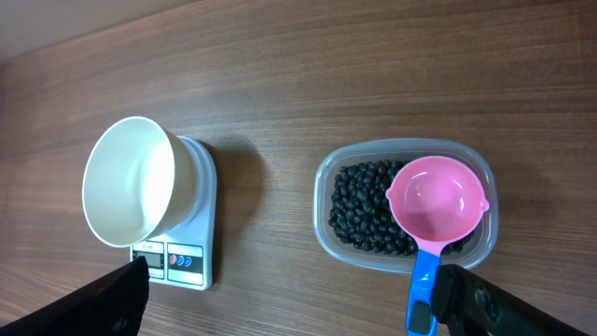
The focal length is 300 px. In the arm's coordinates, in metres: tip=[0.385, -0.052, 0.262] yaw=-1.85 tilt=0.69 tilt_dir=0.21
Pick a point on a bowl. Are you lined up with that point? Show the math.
Bowl: at (405, 149)
Going straight down, the gripper lands at: (376, 239)
Offset right in the picture ≈ 0.031 m
Offset up in the picture ≈ 0.085 m
Picture right, in the arm's axes = (cos(yaw), sin(yaw)) = (cos(-1.85), sin(-1.85)) = (-0.276, -0.961)
Picture up, in the arm's axes = (-sin(yaw), cos(yaw)) = (0.961, -0.276)
Move = offset right × picture right + offset up × picture up = 0.031 × (-0.276, -0.961) + 0.085 × (0.961, -0.276) = (0.073, -0.053) m
New position = tip + move = (0.385, -0.052) + (0.073, -0.053) = (0.458, -0.105) m
Length of the move = √(0.073² + (-0.053)²) = 0.090 m
Lined up (within 0.02 m)? 0.090 ≥ 0.02, so no
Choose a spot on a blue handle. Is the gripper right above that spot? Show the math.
Blue handle: at (422, 322)
Going straight down, the gripper lands at: (376, 239)
Offset right in the picture ≈ 0.037 m
Offset up in the picture ≈ -0.065 m
Picture right, in the arm's axes = (cos(yaw), sin(yaw)) = (cos(-1.85), sin(-1.85)) = (-0.276, -0.961)
Picture up, in the arm's axes = (-sin(yaw), cos(yaw)) = (0.961, -0.276)
Move = offset right × picture right + offset up × picture up = 0.037 × (-0.276, -0.961) + (-0.065) × (0.961, -0.276) = (-0.073, -0.018) m
New position = tip + move = (0.385, -0.052) + (-0.073, -0.018) = (0.312, -0.070) m
Length of the move = √((-0.073)² + (-0.018)²) = 0.075 m
Lined up (within 0.02 m)? 0.075 ≥ 0.02, so no
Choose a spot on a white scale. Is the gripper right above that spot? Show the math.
White scale: at (177, 252)
Going straight down, the gripper lands at: (376, 239)
Offset right in the picture ≈ -0.285 m
Offset up in the picture ≈ -0.030 m
Picture right, in the arm's axes = (cos(yaw), sin(yaw)) = (cos(-1.85), sin(-1.85)) = (-0.276, -0.961)
Picture up, in the arm's axes = (-sin(yaw), cos(yaw)) = (0.961, -0.276)
Move = offset right × picture right + offset up × picture up = -0.285 × (-0.276, -0.961) + (-0.030) × (0.961, -0.276) = (0.050, 0.282) m
New position = tip + move = (0.385, -0.052) + (0.050, 0.282) = (0.435, 0.230) m
Length of the move = √(0.050² + 0.282²) = 0.286 m
Lined up (within 0.02 m)? 0.286 ≥ 0.02, so no
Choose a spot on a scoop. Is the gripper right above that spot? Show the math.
Scoop: at (434, 194)
Going straight down, the gripper lands at: (376, 239)
Offset right in the picture ≈ 0.054 m
Offset up in the picture ≈ 0.043 m
Picture right, in the arm's axes = (cos(yaw), sin(yaw)) = (cos(-1.85), sin(-1.85)) = (-0.276, -0.961)
Picture up, in the arm's axes = (-sin(yaw), cos(yaw)) = (0.961, -0.276)
Move = offset right × picture right + offset up × picture up = 0.054 × (-0.276, -0.961) + 0.043 × (0.961, -0.276) = (0.026, -0.064) m
New position = tip + move = (0.385, -0.052) + (0.026, -0.064) = (0.411, -0.116) m
Length of the move = √(0.026² + (-0.064)²) = 0.069 m
Lined up (within 0.02 m)? 0.069 ≥ 0.02, so no
